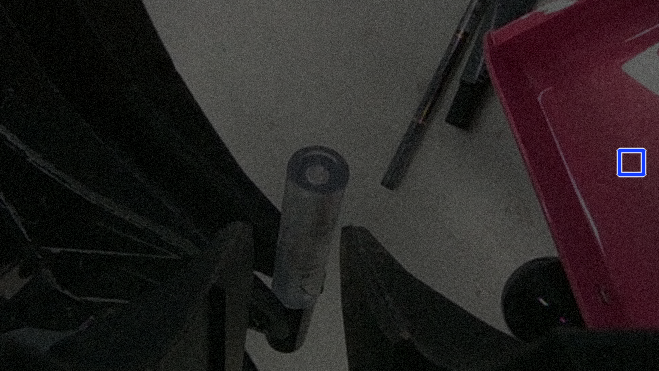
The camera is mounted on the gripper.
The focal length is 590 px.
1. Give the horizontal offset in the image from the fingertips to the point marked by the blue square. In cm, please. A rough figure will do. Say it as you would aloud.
right by eleven centimetres
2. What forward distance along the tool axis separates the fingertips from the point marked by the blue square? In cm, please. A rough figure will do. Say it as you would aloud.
four centimetres
